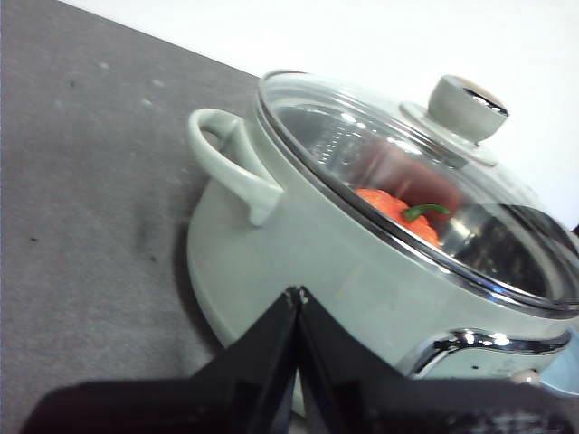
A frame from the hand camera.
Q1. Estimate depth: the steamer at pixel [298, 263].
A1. approx. 19.7 cm

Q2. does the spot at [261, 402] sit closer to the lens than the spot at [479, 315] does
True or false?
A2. true

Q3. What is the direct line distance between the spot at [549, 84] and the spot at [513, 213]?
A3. approx. 74.2 cm

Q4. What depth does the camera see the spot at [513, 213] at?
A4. approx. 31.3 cm

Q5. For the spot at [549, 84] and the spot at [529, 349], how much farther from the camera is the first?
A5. approx. 69.2 cm

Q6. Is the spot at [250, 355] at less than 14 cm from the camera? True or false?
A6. true

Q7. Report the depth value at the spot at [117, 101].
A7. approx. 44.2 cm

